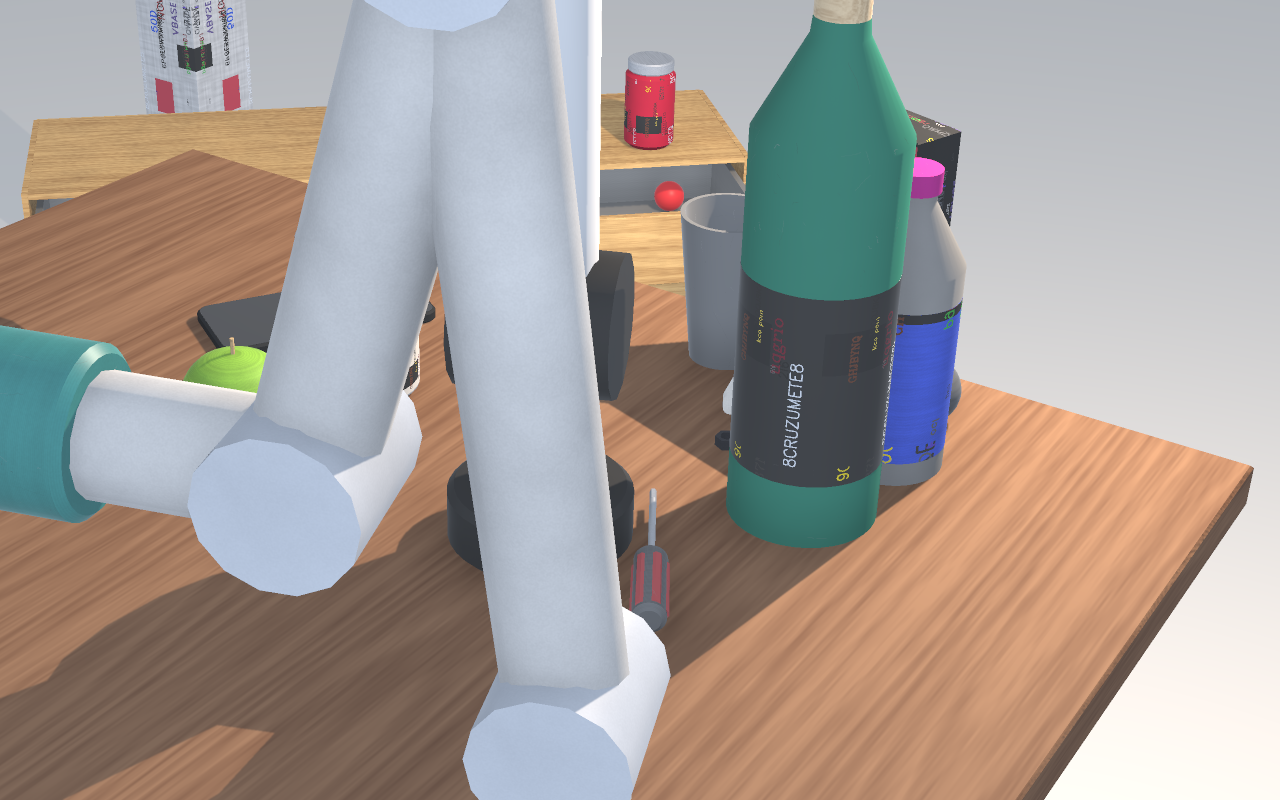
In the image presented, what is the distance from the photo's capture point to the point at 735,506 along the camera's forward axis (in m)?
1.086

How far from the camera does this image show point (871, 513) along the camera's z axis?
1.084 m

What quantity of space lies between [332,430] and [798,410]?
499 millimetres

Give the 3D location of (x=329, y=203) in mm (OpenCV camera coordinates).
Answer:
(-86, -55, 527)

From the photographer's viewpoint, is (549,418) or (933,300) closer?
(549,418)

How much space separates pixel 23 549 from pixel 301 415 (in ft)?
1.790

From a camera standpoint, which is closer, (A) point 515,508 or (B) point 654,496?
(A) point 515,508

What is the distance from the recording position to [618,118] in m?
2.543

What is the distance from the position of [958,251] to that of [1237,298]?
2.398 m

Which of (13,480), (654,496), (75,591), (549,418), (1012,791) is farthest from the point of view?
(654,496)

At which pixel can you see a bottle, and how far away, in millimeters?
(819, 288), 992 millimeters

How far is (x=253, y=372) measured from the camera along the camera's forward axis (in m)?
1.114

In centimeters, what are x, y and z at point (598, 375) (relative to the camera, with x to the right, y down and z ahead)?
(-2.1, -1.3, 97.4)

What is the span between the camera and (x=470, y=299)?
531 mm

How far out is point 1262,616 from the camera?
8.105 ft

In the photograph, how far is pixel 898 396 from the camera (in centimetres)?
110.3

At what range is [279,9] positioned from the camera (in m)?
4.597

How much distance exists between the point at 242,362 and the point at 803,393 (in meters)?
0.336
